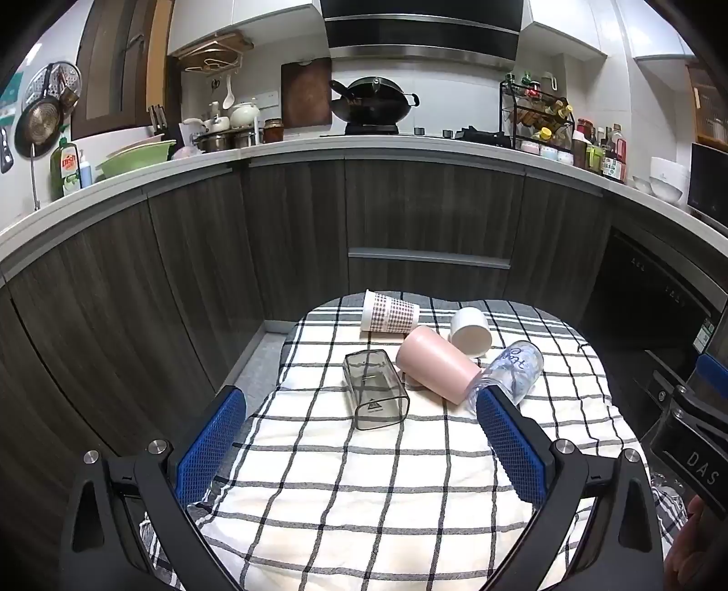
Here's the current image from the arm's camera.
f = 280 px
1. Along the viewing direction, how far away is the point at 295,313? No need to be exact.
Approx. 45 in.
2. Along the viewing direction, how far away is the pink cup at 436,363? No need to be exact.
Approx. 14 in.
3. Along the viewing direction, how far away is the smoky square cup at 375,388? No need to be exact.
Approx. 13 in.
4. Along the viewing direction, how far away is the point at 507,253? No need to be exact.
Approx. 35 in.
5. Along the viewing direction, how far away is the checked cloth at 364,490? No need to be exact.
Approx. 10 in.
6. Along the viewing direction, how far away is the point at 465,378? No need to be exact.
Approx. 13 in.
